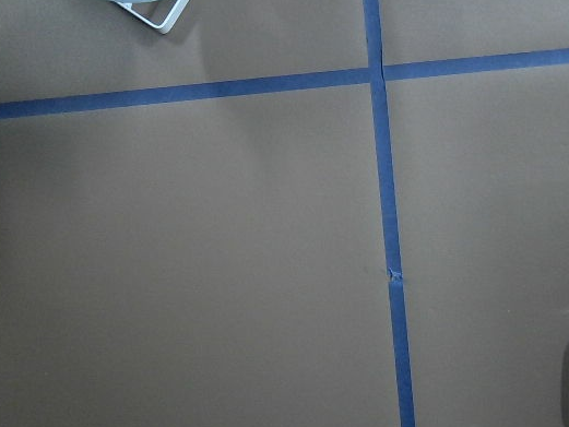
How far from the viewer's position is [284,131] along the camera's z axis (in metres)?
0.327

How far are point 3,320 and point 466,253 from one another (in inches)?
12.10

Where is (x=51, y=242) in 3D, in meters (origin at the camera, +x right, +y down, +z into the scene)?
(-0.150, 0.019, 0.333)

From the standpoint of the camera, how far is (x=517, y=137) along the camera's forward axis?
0.328 metres

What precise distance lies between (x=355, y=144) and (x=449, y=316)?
131 mm

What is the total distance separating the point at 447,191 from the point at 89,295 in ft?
0.801

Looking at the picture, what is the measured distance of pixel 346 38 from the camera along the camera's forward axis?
12.65 inches

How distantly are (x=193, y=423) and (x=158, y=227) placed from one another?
0.438 feet

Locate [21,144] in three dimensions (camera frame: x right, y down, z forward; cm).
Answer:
(-16.7, -4.4, 32.7)

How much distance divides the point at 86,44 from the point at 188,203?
0.118m

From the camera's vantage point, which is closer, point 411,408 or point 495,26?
point 495,26

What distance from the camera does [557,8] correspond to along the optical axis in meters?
0.320

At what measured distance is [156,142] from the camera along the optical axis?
0.327 meters

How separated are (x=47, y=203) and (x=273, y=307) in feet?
0.527

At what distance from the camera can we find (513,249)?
33.6cm

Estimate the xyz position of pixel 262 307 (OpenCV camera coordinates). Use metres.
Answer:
(-0.014, 0.062, 0.339)

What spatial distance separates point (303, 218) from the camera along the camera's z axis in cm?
33.3

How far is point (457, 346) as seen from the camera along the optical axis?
342mm

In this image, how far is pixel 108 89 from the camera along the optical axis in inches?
12.74

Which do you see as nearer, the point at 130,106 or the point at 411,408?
the point at 130,106
